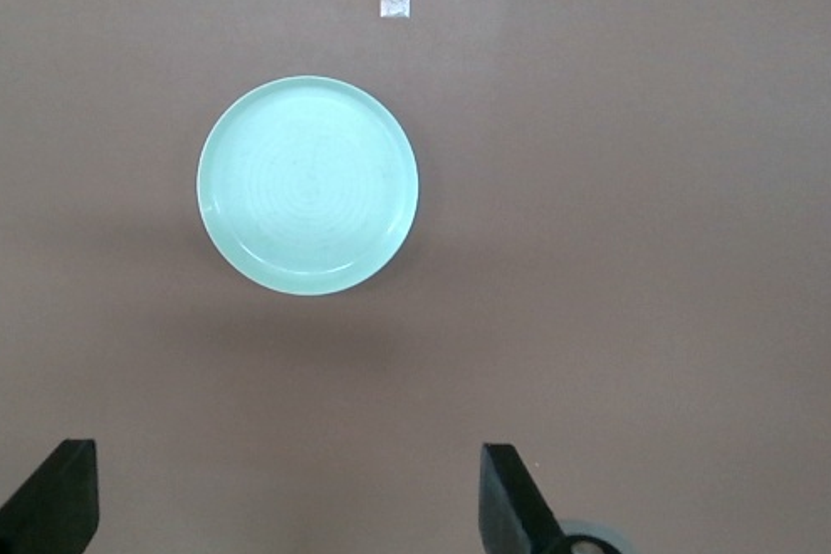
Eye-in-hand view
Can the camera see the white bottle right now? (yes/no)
no
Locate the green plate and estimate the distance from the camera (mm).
(308, 185), 560 mm
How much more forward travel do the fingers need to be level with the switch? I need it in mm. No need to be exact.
not in the image
